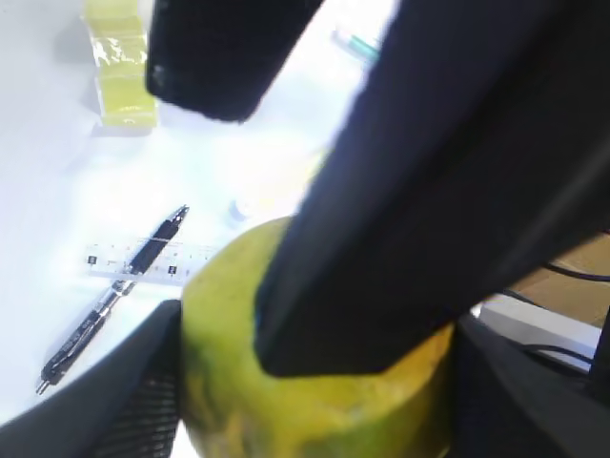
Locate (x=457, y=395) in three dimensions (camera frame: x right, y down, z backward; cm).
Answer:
(3.0, 3.7, -9.5)

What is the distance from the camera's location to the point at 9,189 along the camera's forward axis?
1.013ft

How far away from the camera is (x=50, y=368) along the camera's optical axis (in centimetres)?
28.9

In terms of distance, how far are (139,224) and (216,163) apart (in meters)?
0.067

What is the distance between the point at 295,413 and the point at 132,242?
25.7cm

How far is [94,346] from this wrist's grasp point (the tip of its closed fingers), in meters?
0.234

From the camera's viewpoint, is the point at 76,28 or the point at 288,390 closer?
the point at 288,390

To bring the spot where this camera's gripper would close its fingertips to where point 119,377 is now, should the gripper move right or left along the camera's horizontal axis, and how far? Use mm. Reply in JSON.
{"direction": "left", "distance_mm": 34}

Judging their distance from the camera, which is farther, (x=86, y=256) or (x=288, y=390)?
(x=86, y=256)

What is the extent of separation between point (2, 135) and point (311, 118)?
0.210 metres

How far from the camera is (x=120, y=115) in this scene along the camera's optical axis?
31.9cm

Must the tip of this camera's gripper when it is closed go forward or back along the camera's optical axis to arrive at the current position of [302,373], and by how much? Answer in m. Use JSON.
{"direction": "back", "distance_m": 0.036}

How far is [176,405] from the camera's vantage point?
94 millimetres

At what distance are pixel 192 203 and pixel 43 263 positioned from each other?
10.1 cm

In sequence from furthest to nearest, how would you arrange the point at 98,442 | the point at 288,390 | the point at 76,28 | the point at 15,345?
1. the point at 76,28
2. the point at 15,345
3. the point at 288,390
4. the point at 98,442

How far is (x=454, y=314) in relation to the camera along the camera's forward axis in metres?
0.074

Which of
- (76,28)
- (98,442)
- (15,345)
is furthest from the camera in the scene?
(76,28)

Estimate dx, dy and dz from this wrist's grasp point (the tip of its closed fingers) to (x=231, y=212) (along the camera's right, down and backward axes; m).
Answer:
(-0.055, -0.032, -0.210)

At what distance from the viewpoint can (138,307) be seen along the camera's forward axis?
31.1 centimetres

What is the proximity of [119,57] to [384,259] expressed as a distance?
316mm

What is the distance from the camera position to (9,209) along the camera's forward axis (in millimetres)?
307

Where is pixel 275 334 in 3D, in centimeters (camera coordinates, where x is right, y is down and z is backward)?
(-0.5, 2.0, -7.9)

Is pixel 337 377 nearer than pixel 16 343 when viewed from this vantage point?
Yes

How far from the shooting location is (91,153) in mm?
322

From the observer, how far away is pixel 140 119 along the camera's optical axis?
319mm

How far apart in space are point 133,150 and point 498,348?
289mm

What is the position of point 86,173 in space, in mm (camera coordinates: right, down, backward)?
(-148, -27, -319)
